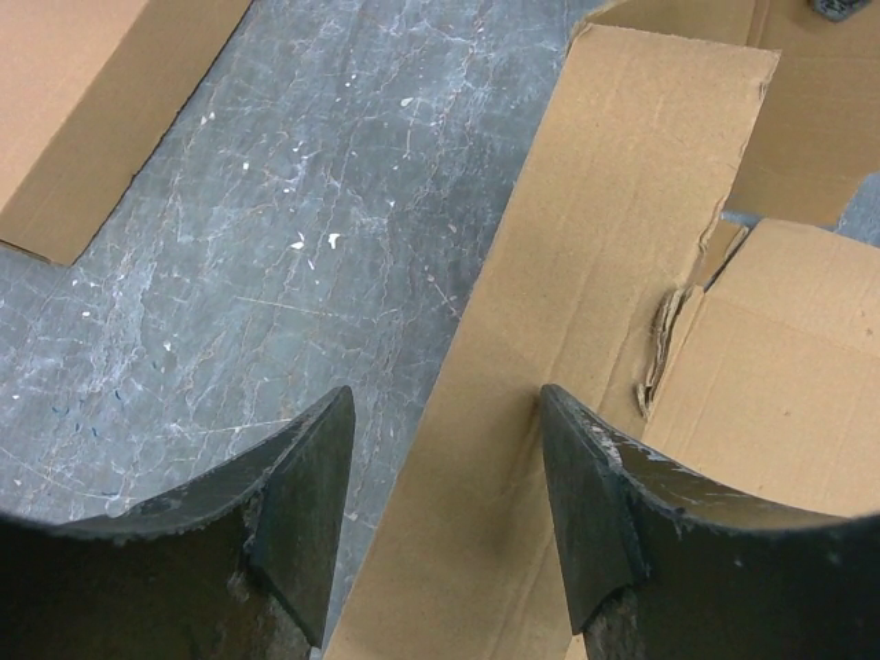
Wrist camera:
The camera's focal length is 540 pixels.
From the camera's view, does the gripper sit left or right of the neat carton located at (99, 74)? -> Right
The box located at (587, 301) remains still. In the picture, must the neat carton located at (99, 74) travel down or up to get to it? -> Down
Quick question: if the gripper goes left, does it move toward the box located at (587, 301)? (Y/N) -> N
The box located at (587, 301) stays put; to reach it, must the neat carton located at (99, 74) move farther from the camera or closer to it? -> Closer
